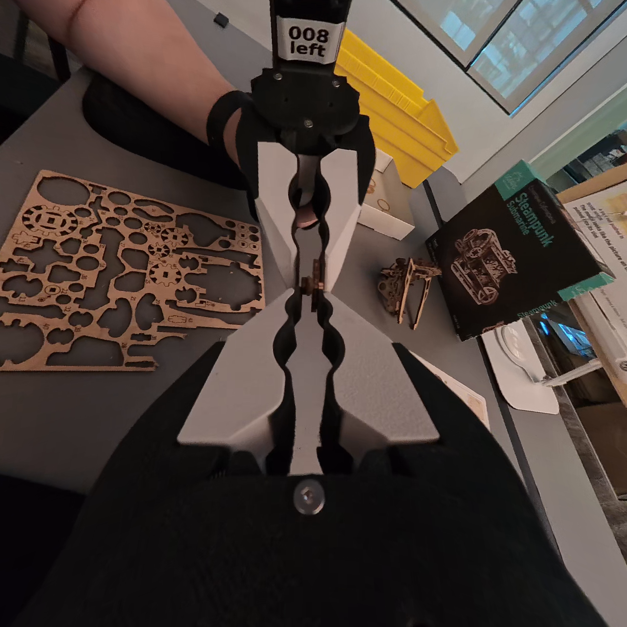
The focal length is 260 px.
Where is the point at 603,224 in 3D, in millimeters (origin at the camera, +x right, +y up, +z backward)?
(377, 116, -342)

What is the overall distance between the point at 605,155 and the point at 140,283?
13.379 ft

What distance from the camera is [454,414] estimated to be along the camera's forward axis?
7.0 centimetres

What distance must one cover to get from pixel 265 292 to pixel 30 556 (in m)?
0.213

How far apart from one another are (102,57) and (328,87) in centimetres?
24.2

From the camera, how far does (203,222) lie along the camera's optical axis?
0.267 meters

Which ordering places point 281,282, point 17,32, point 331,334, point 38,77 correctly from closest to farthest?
point 331,334, point 281,282, point 38,77, point 17,32

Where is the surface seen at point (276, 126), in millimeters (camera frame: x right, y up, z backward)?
(-24, 121, -171)

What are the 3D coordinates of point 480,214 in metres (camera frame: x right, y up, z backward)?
(0.251, 0.149, -0.396)

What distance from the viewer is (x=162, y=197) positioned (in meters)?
0.258

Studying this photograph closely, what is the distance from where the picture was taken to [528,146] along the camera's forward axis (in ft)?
8.565

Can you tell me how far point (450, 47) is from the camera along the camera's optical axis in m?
2.216

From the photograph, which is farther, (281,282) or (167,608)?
(281,282)

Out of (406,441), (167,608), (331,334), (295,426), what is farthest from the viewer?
(295,426)

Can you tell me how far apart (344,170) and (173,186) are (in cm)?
19.4

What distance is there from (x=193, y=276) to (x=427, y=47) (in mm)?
3073

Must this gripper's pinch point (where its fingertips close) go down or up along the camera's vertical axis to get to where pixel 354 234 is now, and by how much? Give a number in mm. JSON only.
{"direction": "up", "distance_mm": 104}

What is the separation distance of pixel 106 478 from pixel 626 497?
9.712 ft

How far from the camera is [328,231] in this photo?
0.161 metres

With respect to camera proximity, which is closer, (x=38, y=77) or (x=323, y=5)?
(x=323, y=5)

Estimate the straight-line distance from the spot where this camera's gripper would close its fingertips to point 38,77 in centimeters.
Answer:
53.7

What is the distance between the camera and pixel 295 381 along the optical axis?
0.240 meters

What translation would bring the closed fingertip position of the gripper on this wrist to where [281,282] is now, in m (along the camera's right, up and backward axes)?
(-0.033, 0.020, -0.129)

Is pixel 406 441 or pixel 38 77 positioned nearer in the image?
pixel 406 441

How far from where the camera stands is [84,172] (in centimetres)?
23.0

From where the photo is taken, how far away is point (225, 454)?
62 millimetres

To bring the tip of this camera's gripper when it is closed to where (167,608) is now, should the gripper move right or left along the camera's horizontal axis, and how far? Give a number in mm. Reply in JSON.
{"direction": "left", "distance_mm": 20}
